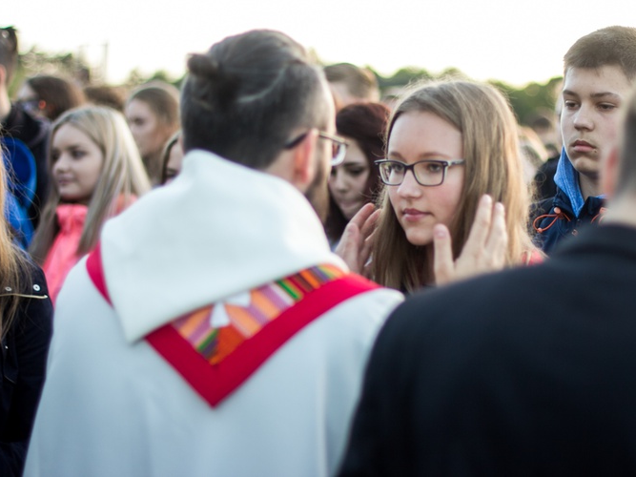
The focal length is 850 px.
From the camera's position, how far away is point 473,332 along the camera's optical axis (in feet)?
4.55

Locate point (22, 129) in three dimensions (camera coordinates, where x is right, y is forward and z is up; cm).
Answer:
(-201, 579, 74)

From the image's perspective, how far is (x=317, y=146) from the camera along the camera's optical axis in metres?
1.99

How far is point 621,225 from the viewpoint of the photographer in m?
1.41

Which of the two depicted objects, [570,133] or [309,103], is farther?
[570,133]

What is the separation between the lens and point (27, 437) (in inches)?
113

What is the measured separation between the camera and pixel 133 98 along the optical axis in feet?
22.1

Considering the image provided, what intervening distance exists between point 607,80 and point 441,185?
1138mm

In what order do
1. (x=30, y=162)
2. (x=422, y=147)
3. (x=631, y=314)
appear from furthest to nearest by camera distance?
(x=30, y=162)
(x=422, y=147)
(x=631, y=314)

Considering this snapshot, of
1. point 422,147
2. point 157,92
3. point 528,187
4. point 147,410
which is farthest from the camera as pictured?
point 157,92

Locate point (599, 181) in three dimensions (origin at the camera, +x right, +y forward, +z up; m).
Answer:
(1.25, 3.74, 0.25)

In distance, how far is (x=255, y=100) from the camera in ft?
6.20

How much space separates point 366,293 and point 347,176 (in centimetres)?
270

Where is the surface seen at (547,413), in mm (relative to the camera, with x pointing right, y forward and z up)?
(365, 1342, -278)

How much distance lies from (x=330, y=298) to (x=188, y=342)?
0.32m

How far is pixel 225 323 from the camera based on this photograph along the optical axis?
1775mm

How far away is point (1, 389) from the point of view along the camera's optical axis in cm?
281

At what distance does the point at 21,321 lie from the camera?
2889 millimetres

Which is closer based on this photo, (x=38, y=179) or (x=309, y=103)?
(x=309, y=103)

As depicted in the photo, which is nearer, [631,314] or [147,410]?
[631,314]

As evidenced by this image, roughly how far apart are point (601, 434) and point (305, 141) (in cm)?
95

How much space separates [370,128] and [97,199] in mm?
1717

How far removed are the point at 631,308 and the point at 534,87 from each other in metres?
49.3
